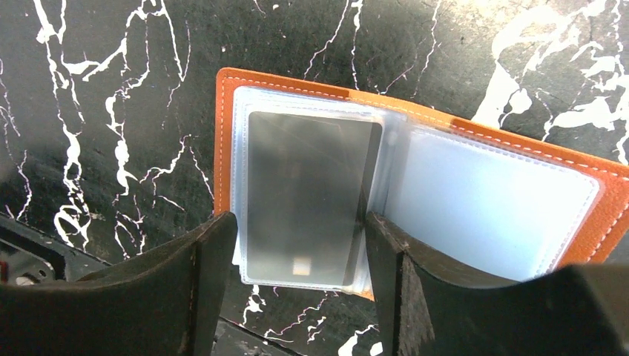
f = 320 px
Question: How far across, left or right, is the card holder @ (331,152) from the jaws, in millimeters? Roughly is fine.
Answer: right: 15 mm

Question: If we only count the gripper's forward direction, how far is the card holder from the fingertips, in millimeters? Roughly is fine.
Answer: 12 mm

